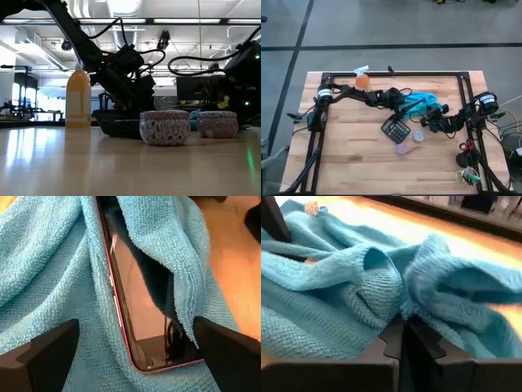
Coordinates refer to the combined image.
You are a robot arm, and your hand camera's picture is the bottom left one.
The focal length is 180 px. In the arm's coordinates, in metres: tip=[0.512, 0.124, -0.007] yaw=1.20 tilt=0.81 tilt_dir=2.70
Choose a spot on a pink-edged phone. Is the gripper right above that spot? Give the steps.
Pink-edged phone: at (144, 313)
Going straight down, the gripper lands at: (137, 326)
Error right in the image ≈ 0.005 m
Error up in the image ≈ 0.007 m
Image right, in the arm's axes = (cos(yaw), sin(yaw)) = (cos(1.20), sin(1.20)) = (0.362, 0.932)
Image up, in the arm's axes = (-sin(yaw), cos(yaw)) = (-0.932, 0.362)
Move = error right * image right + error up * image up = 0.005 * (0.362, 0.932) + 0.007 * (-0.932, 0.362) = (-0.005, 0.007) m
Target = tip + move = (0.512, 0.124) + (-0.005, 0.007) = (0.507, 0.131) m
Length of the move = sqrt((-0.005)^2 + 0.007^2) = 0.009 m
Lined up (within 0.02 m)? 0.009 < 0.02, so yes
